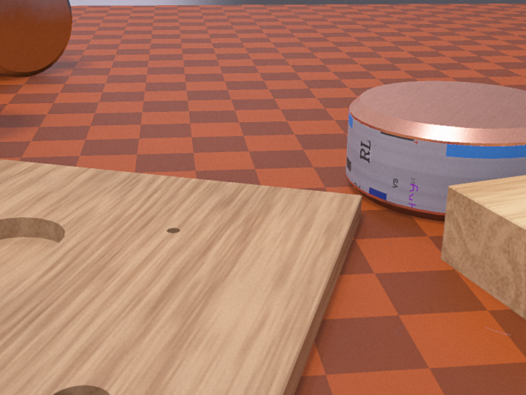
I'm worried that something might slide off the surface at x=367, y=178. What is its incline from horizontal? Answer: 90 deg
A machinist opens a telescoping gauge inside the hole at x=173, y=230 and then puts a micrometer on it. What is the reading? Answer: 4 millimeters
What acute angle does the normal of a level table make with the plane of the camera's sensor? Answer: 21 deg
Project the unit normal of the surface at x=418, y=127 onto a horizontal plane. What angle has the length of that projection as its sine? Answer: 45 deg
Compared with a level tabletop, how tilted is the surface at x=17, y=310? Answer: 0 deg
